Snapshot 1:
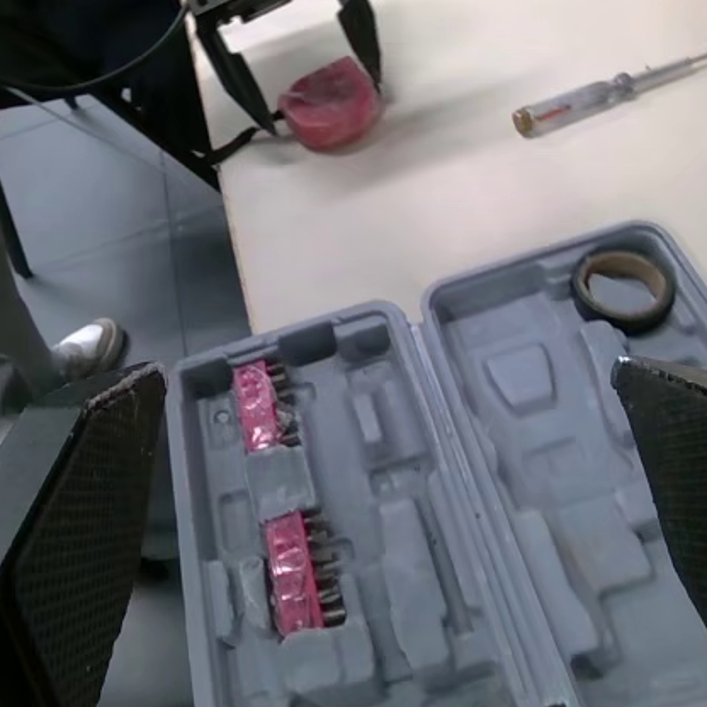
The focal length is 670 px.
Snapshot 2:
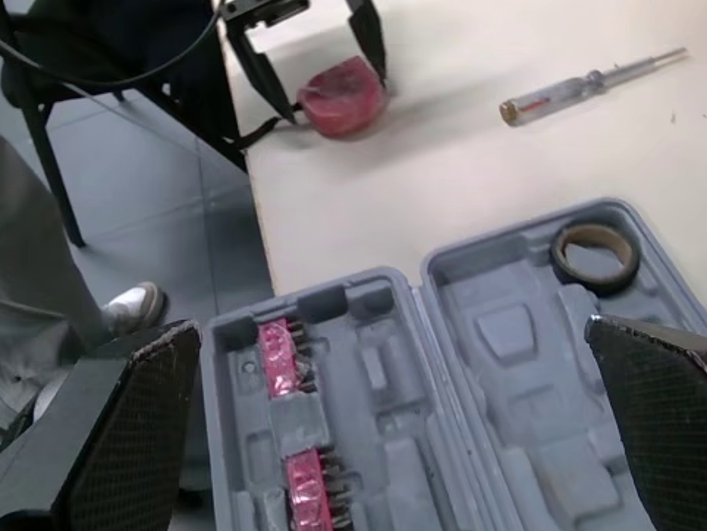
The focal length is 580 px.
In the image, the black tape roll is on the right.
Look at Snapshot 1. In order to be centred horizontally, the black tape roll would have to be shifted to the left.
